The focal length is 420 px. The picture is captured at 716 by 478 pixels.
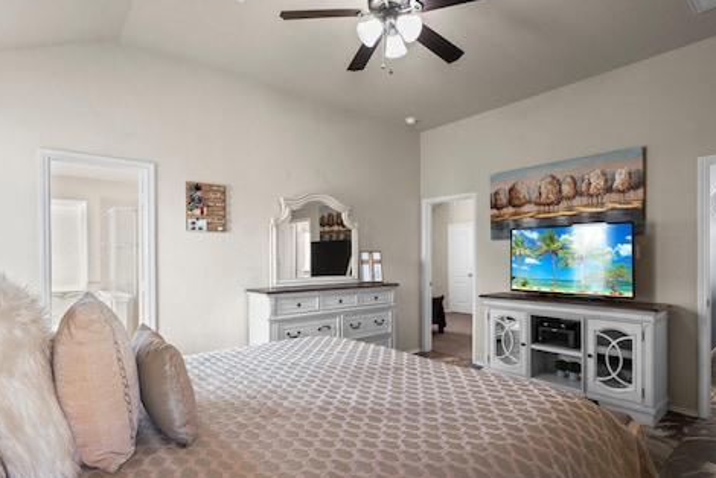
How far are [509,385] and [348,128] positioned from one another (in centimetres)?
365

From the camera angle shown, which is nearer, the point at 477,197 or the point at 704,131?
the point at 704,131

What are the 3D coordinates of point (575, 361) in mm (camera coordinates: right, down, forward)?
(1935, 1094, 3613)

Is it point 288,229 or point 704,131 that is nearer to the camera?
point 704,131

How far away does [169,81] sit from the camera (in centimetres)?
360

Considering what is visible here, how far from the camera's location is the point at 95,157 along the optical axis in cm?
324

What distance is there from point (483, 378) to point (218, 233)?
2.77 m

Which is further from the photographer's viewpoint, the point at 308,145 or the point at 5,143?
the point at 308,145

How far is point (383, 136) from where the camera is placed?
5.04 meters

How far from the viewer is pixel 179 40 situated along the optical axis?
3338 millimetres

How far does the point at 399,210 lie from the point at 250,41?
253 cm

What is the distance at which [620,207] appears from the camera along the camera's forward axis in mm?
3516

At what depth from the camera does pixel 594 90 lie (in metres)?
3.74

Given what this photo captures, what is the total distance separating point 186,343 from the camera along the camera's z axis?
3578mm

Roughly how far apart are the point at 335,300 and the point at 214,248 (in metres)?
1.19

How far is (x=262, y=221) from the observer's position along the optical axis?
4.07 meters

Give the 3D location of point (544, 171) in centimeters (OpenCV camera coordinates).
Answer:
(182, -65, 407)

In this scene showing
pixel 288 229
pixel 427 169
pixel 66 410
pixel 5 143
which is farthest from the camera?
pixel 427 169

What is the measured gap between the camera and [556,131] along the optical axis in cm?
401

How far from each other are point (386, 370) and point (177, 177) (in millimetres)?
2582

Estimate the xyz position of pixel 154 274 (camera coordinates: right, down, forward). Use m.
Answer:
(-1.60, 0.29, 3.44)

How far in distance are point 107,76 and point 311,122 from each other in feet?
5.81

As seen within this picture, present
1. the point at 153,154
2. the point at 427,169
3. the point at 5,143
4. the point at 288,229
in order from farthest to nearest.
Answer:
the point at 427,169 → the point at 288,229 → the point at 153,154 → the point at 5,143
